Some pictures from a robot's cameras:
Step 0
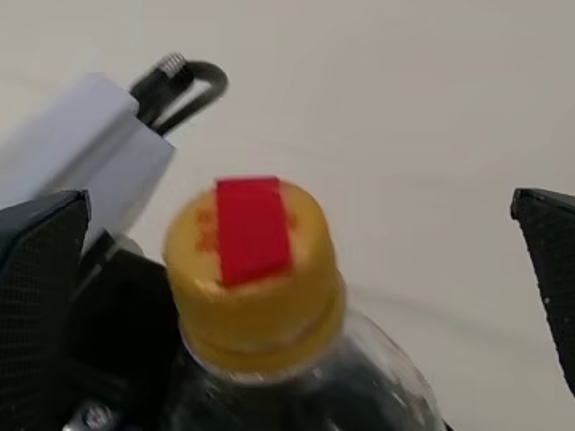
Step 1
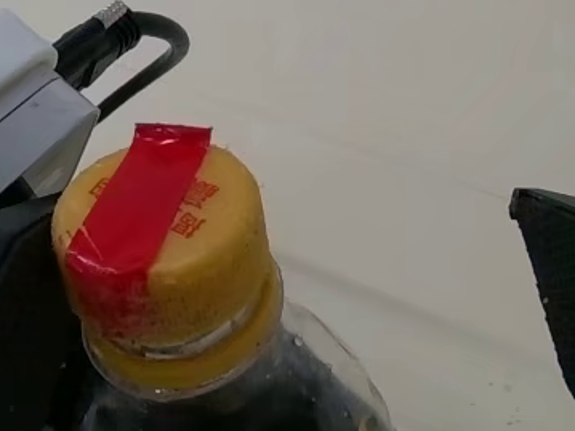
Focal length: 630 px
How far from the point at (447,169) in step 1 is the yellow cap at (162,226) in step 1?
The estimated distance from the point at (447,169) in step 1 to the yellow cap at (162,226) in step 1 is 28.3 cm.
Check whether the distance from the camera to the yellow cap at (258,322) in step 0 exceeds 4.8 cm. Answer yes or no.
yes
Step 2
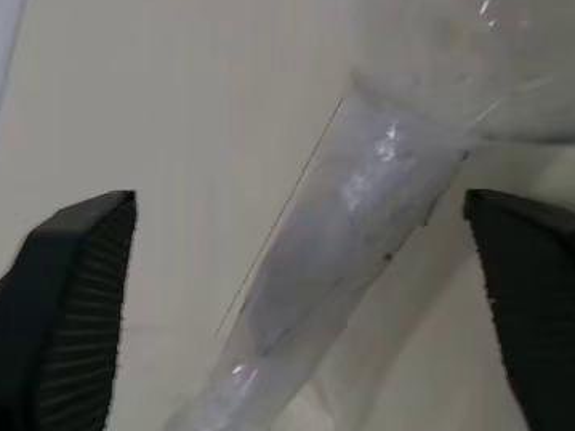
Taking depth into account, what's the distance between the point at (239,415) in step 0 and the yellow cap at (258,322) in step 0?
The real-world distance between the point at (239,415) in step 0 and the yellow cap at (258,322) in step 0 is approximately 3.2 cm.
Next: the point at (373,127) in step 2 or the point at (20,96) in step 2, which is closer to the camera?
Of the point at (20,96) in step 2 and the point at (373,127) in step 2, the one nearer the lens is the point at (373,127) in step 2.
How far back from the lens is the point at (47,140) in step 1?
The point at (47,140) in step 1 appears at a camera distance of 10.4 cm.
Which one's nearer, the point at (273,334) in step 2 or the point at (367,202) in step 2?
Checking the point at (273,334) in step 2 against the point at (367,202) in step 2, the one with less depth is the point at (367,202) in step 2.
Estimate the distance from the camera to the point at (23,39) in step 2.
The point at (23,39) in step 2 lies at roughly 44.6 cm from the camera.
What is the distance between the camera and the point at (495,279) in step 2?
The point at (495,279) in step 2 has a depth from the camera of 9.1 cm.
